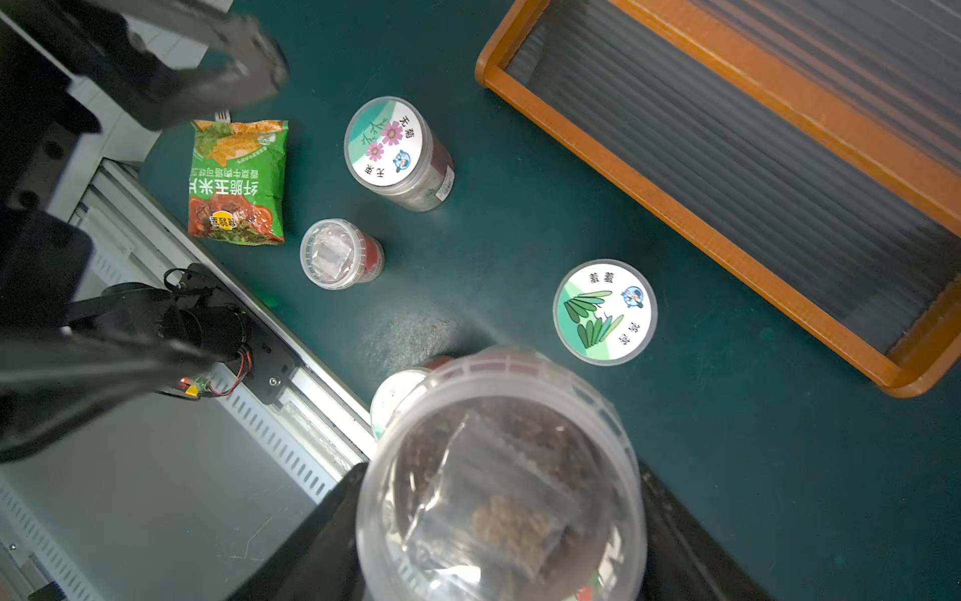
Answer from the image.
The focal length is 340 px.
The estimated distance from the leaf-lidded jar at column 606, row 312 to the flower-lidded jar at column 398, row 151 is 23.1 cm.
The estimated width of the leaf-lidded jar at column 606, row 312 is 8.3 cm.
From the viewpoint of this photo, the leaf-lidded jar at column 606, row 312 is 28.2 cm away.
